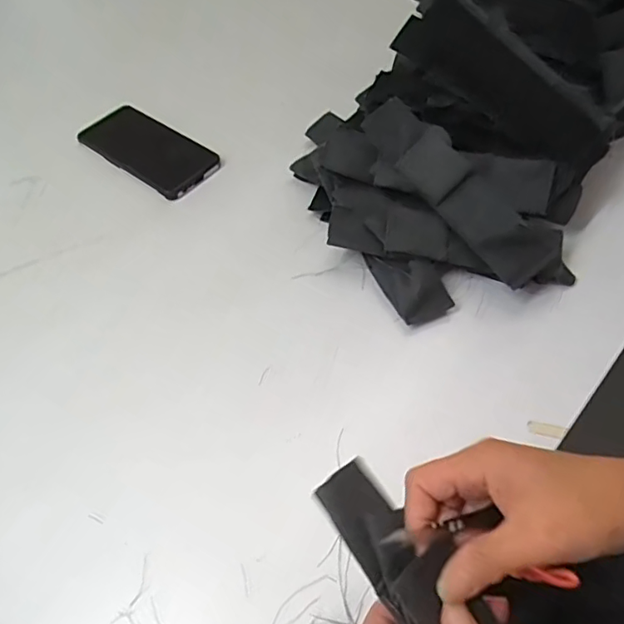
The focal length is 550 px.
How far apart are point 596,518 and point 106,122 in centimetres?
64.4

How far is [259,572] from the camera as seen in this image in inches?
14.29

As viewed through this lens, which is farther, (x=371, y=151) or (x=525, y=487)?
(x=371, y=151)

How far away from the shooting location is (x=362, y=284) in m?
0.497

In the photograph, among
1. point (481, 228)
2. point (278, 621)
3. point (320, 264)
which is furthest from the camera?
point (320, 264)

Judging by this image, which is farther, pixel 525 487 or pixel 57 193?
pixel 57 193

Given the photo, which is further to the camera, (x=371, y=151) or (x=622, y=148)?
(x=622, y=148)

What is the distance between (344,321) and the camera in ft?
1.576

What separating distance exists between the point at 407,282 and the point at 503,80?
198mm

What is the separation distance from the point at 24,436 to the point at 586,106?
20.88 inches

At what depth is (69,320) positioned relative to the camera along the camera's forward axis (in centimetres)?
51.3

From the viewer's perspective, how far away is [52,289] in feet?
1.749

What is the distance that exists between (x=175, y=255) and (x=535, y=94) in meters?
0.354

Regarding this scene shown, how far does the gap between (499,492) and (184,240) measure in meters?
0.390

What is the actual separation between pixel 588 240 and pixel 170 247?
1.311 feet

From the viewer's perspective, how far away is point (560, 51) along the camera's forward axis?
1.676ft

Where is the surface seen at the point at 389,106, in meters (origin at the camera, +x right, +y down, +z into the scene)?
(0.071, -0.188, 0.502)

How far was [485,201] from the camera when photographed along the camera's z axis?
1.528ft

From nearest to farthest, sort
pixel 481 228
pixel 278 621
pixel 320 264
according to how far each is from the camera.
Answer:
1. pixel 278 621
2. pixel 481 228
3. pixel 320 264

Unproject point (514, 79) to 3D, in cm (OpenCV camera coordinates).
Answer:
(17.5, -20.0, 47.3)

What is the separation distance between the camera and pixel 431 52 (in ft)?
1.724

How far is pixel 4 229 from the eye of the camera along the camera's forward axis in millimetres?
577

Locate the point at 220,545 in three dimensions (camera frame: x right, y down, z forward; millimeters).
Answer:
(-63, 160, 376)
